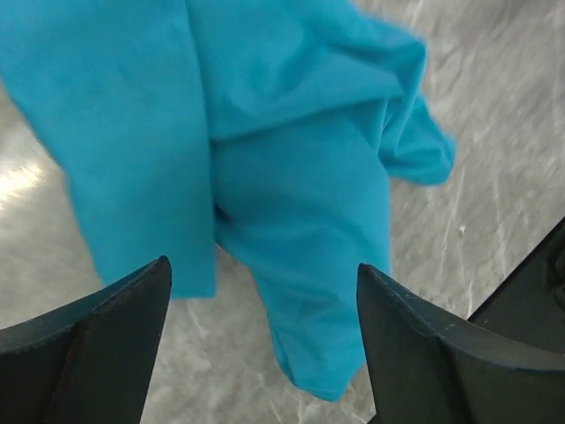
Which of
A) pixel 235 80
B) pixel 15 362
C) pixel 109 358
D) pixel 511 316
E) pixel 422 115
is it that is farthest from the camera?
pixel 511 316

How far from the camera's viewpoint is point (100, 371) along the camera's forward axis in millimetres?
91

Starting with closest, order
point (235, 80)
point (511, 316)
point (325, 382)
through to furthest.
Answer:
1. point (235, 80)
2. point (325, 382)
3. point (511, 316)

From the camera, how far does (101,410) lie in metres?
0.092

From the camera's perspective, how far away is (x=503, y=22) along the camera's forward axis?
1.125 ft

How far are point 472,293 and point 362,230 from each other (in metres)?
0.178

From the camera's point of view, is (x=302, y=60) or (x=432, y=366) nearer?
(x=432, y=366)

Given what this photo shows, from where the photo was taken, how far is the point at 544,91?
1.213ft

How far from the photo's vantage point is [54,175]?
0.716ft

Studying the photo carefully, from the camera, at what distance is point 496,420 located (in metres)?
0.056

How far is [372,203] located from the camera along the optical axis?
0.238 m

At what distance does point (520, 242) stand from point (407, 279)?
0.443ft

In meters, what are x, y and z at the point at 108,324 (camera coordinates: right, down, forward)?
(-0.042, 0.027, 0.095)

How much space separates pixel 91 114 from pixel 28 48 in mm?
42

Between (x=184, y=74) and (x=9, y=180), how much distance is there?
0.109 metres

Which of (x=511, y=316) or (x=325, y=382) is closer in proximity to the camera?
(x=325, y=382)

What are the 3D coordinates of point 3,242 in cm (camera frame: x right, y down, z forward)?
(-15.0, 1.6, 21.1)

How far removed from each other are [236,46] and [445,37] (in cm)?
18.6

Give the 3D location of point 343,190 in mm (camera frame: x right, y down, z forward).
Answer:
(35, -12, 232)

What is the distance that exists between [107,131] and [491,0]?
1.064 ft

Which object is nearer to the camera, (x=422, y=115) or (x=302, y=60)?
(x=302, y=60)

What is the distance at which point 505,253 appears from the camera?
365 mm

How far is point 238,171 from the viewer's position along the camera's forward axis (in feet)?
0.752
